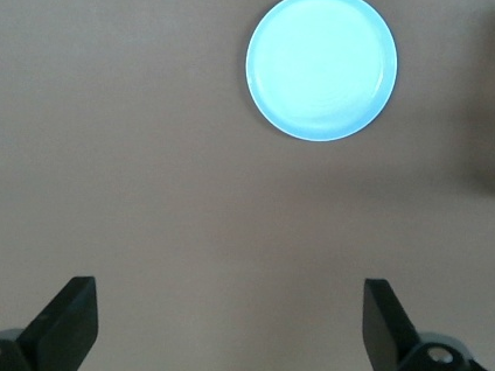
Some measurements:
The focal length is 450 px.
[request] how much sideways and how much vertical for the gripper to target the blue plate near (322, 53)
No need to be exact.
[reply] Right: 9 centimeters; up: 13 centimeters.
[request] what depth is the blue plate near (322, 53) at
No need to be exact.
[reply] Around 57 centimeters.
